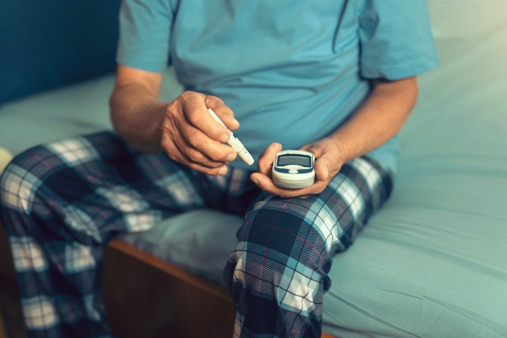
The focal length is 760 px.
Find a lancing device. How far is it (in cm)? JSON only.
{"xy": [234, 142], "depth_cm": 101.7}
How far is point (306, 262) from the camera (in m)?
1.01
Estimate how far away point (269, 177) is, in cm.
105.9
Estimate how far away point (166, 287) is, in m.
1.26
